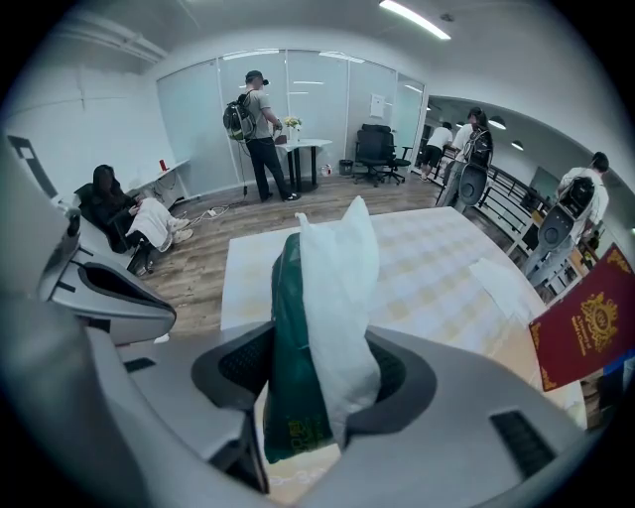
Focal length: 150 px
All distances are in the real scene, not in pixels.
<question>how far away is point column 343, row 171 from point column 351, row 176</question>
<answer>about 0.20 meters</answer>
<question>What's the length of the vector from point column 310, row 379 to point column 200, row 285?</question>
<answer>about 1.42 meters</answer>
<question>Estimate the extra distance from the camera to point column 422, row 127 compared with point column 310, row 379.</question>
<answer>about 2.58 meters</answer>
